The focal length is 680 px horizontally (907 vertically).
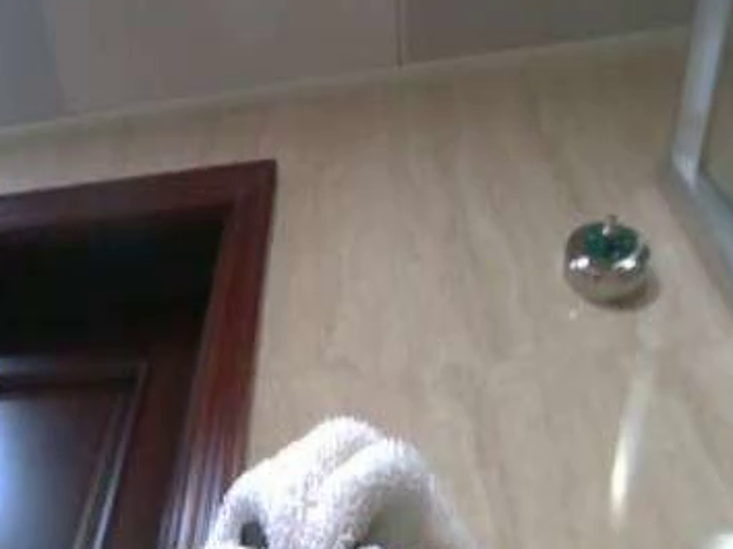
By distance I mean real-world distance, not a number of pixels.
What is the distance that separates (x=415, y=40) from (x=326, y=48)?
0.159 m

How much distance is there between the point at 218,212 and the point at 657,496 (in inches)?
25.62

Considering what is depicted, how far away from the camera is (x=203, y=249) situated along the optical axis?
3.376 feet

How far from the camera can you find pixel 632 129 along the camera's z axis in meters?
1.091

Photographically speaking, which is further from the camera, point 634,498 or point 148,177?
point 148,177

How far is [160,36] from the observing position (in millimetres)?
1217

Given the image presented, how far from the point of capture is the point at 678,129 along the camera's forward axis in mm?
943

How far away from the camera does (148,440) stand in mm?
870

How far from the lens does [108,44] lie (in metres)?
1.215

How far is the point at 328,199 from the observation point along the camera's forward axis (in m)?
1.029

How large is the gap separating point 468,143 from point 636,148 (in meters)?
0.236

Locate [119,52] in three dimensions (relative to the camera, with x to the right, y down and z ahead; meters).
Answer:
(-0.467, -0.314, 1.223)

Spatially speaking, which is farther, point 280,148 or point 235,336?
point 280,148

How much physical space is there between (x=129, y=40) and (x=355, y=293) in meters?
0.649

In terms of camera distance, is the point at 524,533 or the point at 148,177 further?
the point at 148,177

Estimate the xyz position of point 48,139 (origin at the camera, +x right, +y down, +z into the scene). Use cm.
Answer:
(-63.2, -20.3, 126.3)

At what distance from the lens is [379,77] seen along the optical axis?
50.25 inches
